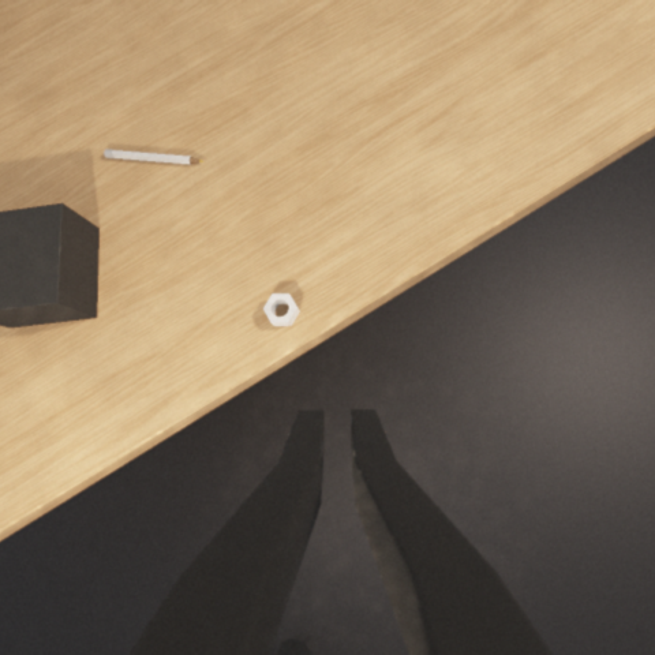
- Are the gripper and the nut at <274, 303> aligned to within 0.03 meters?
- no
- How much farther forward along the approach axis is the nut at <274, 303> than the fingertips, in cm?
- 30.3 centimeters
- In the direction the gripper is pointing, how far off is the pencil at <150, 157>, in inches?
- 15.0 inches
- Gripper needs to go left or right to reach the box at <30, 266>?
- left
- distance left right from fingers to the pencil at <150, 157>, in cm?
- 18.1 centimeters to the left
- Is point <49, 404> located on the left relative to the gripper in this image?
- yes
